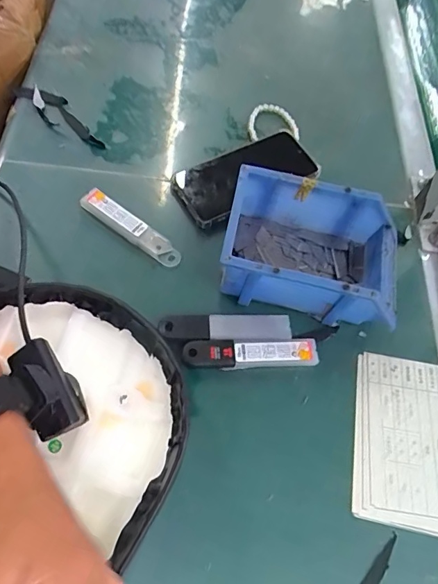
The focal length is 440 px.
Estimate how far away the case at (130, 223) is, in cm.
47.6
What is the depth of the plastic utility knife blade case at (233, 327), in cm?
42.9
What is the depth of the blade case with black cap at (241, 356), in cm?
41.9
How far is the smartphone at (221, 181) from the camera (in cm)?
51.4
